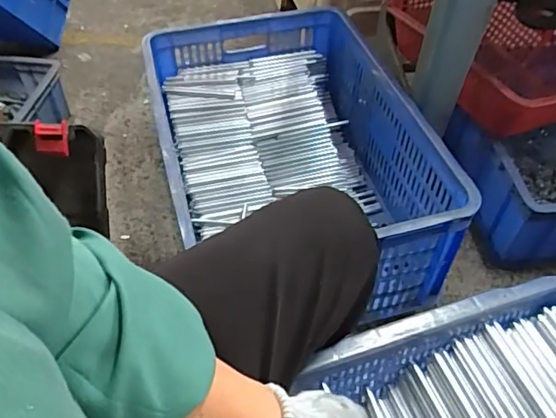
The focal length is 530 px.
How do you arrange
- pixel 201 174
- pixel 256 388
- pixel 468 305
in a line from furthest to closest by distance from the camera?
pixel 201 174, pixel 468 305, pixel 256 388

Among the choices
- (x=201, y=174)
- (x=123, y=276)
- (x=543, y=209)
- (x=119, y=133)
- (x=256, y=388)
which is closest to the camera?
(x=123, y=276)

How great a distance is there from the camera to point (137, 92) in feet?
4.423

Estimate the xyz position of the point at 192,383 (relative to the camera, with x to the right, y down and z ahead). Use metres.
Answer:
(-0.051, 0.104, 0.316)

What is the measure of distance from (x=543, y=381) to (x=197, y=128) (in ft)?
2.554

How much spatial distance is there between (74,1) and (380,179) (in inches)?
45.84

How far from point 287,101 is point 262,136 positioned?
10.2cm

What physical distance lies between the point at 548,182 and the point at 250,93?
2.091 feet

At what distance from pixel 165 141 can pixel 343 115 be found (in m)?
0.492

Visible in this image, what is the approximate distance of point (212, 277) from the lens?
0.449 meters

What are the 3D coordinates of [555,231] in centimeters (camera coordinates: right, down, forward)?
(48.2, 3.9, 92.3)

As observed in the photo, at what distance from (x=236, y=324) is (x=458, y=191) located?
47.4cm

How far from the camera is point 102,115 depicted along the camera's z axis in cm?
127.8

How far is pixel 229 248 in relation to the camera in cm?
45.3

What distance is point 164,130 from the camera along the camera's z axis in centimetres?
86.7

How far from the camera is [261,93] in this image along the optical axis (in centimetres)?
111.8

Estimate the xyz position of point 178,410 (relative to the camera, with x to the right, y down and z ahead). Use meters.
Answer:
(-0.057, 0.116, 0.306)

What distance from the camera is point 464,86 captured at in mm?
953

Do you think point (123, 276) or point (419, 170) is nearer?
point (123, 276)

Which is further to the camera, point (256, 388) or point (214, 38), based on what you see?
point (214, 38)

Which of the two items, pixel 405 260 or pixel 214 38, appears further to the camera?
pixel 214 38

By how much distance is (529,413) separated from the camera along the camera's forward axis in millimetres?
466

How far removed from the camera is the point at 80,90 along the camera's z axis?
1370 mm
